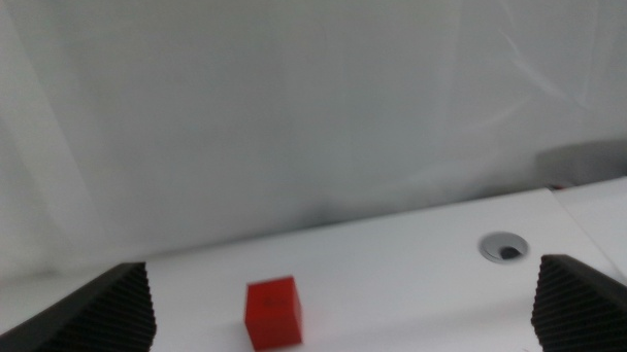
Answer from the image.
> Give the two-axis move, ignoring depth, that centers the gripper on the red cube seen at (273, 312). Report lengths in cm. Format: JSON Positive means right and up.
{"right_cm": -6.0, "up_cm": -21.5}
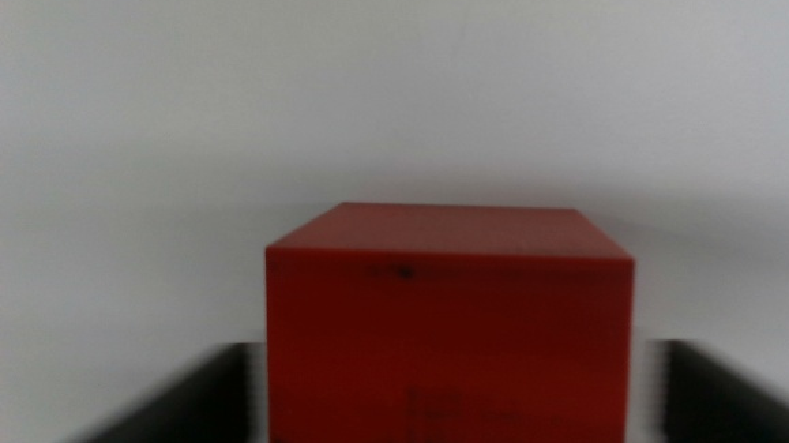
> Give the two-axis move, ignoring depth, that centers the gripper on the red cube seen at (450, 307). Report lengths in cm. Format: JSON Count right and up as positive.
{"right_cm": -0.4, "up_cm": 3.1}
